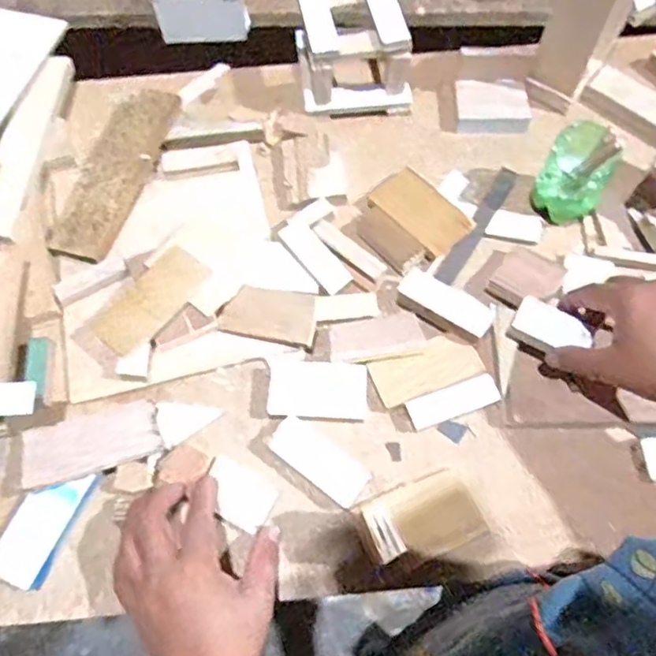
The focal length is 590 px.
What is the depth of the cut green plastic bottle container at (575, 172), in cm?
52.6
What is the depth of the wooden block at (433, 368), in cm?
49.6
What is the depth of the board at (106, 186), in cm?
57.0
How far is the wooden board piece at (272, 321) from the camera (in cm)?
50.7
